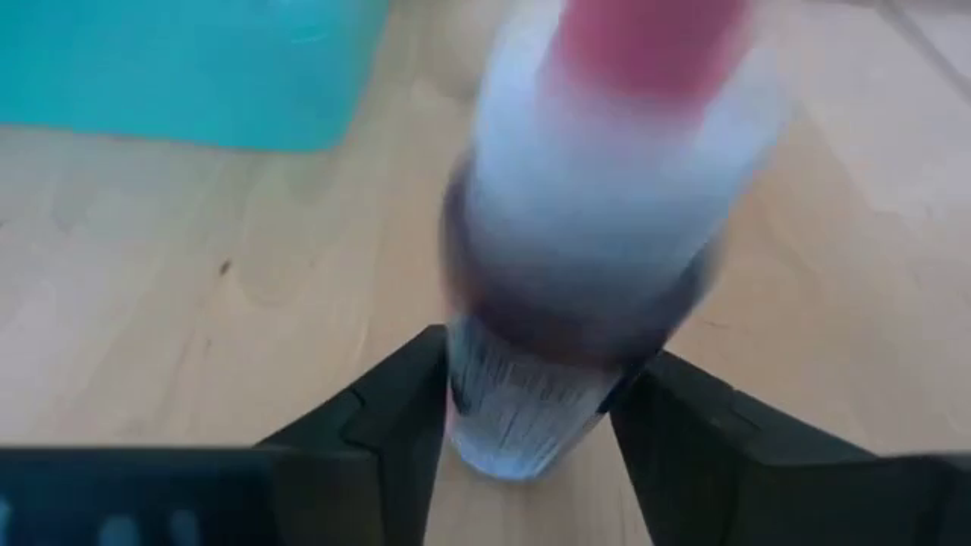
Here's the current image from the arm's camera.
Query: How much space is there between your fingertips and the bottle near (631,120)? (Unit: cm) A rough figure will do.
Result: 7 cm
